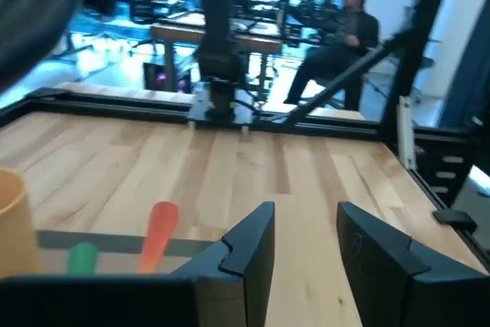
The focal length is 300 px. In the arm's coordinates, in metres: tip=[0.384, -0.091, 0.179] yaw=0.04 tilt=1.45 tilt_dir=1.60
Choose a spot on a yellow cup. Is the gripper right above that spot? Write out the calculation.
Yellow cup: pixel (12, 246)
Going straight down, the gripper lands: below the image
Offset right in the image ≈ -0.212 m
Offset up in the image ≈ 0.087 m
Image right, in the arm's axes = (cos(yaw), sin(yaw)) = (cos(0.04), sin(0.04)) = (0.999, 0.040)
Image up, in the arm's axes = (-sin(yaw), cos(yaw)) = (-0.040, 0.999)
Move = offset right × image right + offset up × image up = -0.212 × (0.999, 0.040) + 0.087 × (-0.040, 0.999) = (-0.215, 0.078) m
Goal = tip + move = (0.384, -0.091) + (-0.215, 0.078) = (0.169, -0.013) m
Length of the move = √((-0.215)² + 0.078²) = 0.229 m
Lined up (within 0.02 m)? 0.229 ≥ 0.02, so no
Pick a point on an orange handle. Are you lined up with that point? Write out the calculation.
Orange handle: pixel (164, 212)
Going straight down, the gripper lands: below the image
Offset right in the image ≈ -0.089 m
Offset up in the image ≈ 0.086 m
Image right, in the arm's axes = (cos(yaw), sin(yaw)) = (cos(0.04), sin(0.04)) = (0.999, 0.040)
Image up, in the arm's axes = (-sin(yaw), cos(yaw)) = (-0.040, 0.999)
Move = offset right × image right + offset up × image up = -0.089 × (0.999, 0.040) + 0.086 × (-0.040, 0.999) = (-0.092, 0.082) m
Goal = tip + move = (0.384, -0.091) + (-0.092, 0.082) = (0.292, -0.009) m
Length of the move = √((-0.092)² + 0.082²) = 0.123 m
Lined up (within 0.02 m)? 0.123 ≥ 0.02, so no
